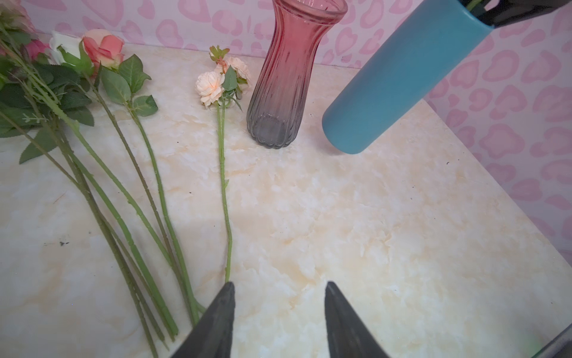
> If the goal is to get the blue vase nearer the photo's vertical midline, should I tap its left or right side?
Right.
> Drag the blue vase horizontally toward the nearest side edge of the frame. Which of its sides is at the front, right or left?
Right.
